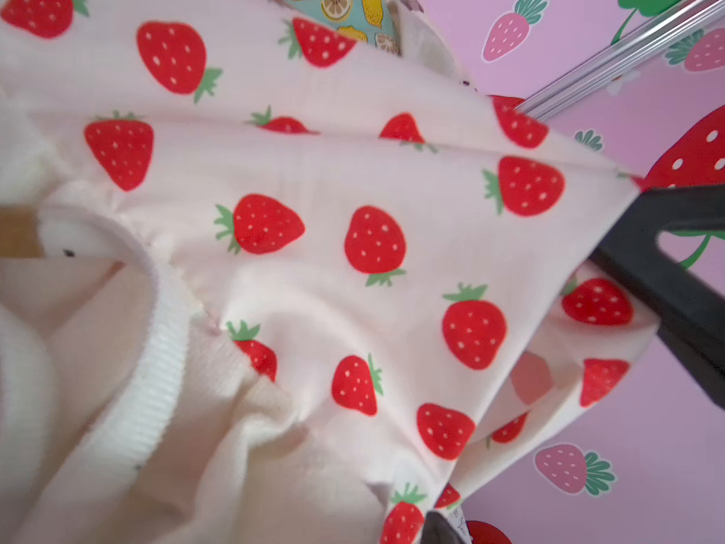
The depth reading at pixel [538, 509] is 24 inches.
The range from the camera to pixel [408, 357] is 5 inches.
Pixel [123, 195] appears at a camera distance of 4 inches.
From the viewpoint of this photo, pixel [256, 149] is 4 inches away.
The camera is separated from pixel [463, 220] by 5 inches.
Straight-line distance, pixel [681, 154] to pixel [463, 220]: 26 inches.
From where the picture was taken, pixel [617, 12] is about 25 inches away.
